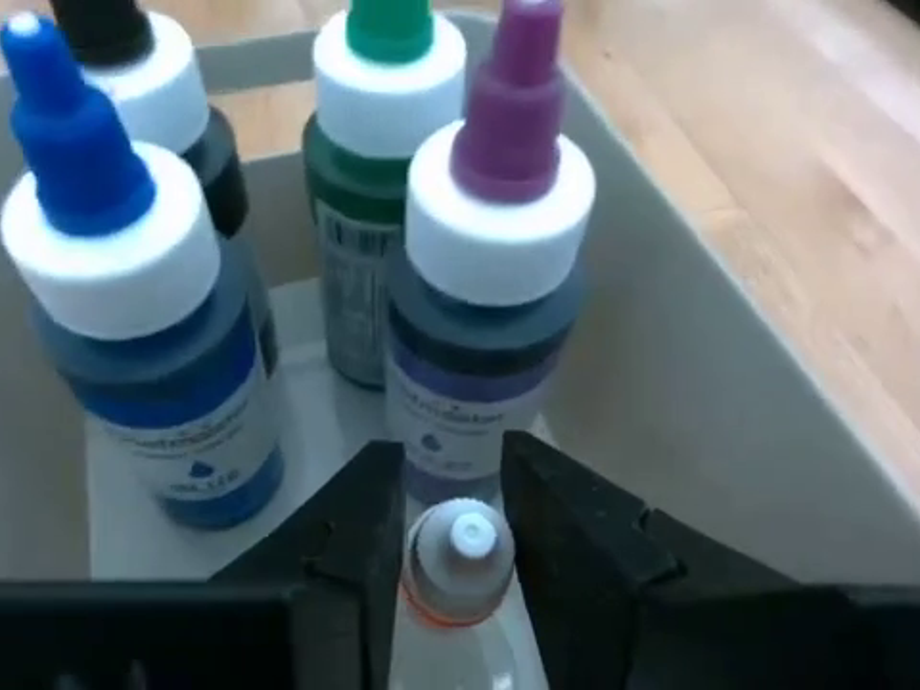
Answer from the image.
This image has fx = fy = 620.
The small bottle at (453,562) appears at a camera distance of 9 cm.
